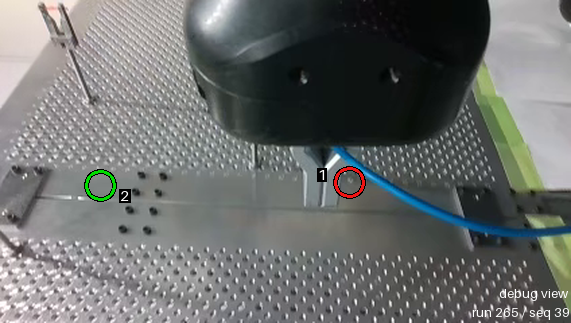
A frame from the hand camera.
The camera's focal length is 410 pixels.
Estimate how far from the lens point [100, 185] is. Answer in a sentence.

The camera sees point [100, 185] at a depth of 56.6 cm.

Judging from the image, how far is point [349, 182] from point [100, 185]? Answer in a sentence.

The distance of point [349, 182] from point [100, 185] is about 34.8 cm.

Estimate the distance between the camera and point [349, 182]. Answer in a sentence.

The picture puts point [349, 182] at a depth of 59.1 cm.

